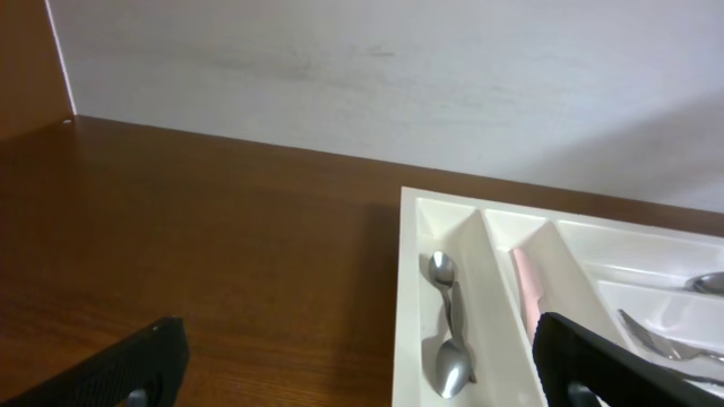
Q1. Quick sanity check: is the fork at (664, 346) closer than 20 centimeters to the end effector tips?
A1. No.

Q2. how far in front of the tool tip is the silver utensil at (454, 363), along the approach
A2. 12.2 centimeters.

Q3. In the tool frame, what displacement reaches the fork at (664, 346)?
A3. 27.2 centimeters to the right, then 18.8 centimeters down, then 16.8 centimeters forward.

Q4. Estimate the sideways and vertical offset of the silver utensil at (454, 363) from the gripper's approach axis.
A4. 6.8 centimeters to the right, then 15.4 centimeters down.

